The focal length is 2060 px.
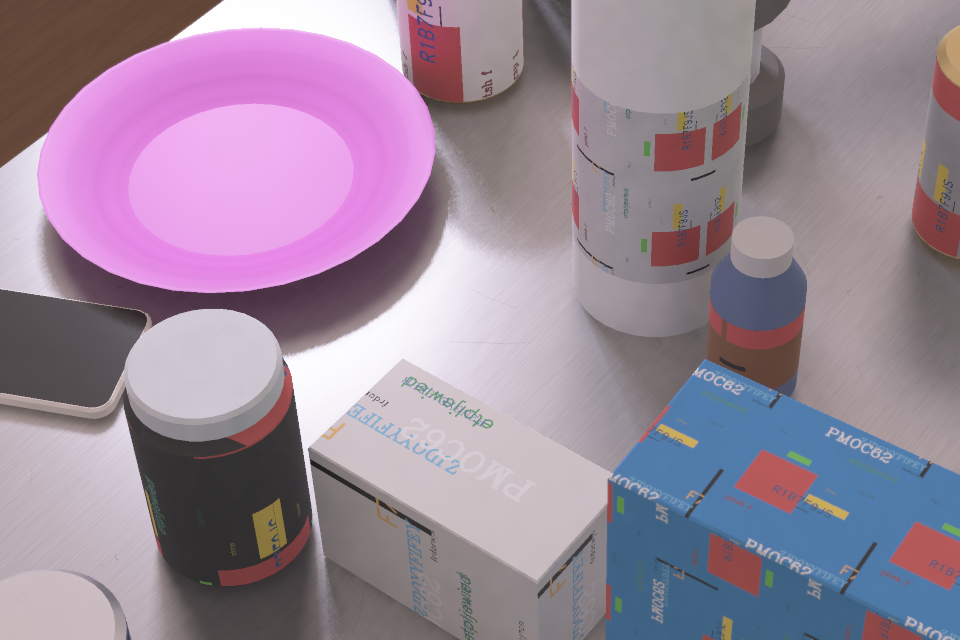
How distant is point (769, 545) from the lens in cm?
60.1

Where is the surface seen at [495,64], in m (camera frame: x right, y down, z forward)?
(0.009, -0.150, 1.210)

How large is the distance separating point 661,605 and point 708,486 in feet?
0.171

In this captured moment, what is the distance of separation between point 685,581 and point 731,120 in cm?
41.5

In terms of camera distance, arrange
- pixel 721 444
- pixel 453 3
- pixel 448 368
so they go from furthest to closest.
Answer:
pixel 453 3 → pixel 448 368 → pixel 721 444

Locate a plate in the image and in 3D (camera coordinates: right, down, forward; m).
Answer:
(236, 160), at (-0.141, -0.093, 1.195)

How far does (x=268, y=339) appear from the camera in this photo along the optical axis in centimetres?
93.2

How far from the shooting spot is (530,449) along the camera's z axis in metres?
0.934

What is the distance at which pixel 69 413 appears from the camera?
106.5 centimetres

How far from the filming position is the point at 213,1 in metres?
2.670

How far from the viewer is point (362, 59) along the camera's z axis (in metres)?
1.227

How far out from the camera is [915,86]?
1225 mm

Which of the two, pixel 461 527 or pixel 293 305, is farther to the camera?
pixel 293 305

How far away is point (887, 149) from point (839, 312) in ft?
0.447

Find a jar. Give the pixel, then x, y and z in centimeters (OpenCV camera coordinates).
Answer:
(218, 446), at (-11.6, 5.6, 91.2)

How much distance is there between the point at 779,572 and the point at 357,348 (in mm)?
520

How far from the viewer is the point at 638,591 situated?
651 millimetres

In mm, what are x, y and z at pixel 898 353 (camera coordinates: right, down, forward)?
(219, 18, 1077)

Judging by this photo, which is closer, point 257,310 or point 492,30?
point 257,310
